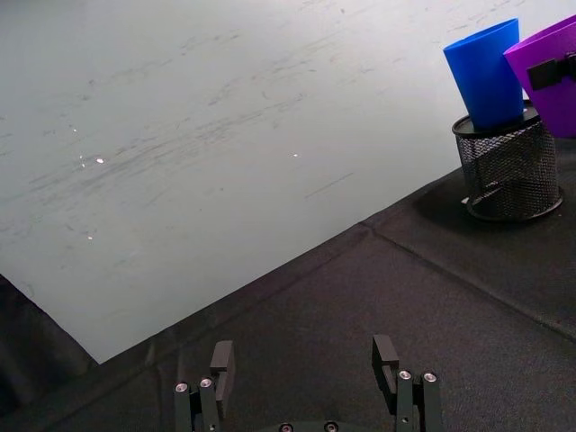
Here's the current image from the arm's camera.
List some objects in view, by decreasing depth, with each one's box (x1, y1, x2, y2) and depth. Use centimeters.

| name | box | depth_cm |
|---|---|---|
| black mesh pencil holder | [453, 101, 562, 221] | 33.3 |
| blue cup | [444, 19, 524, 129] | 31.6 |

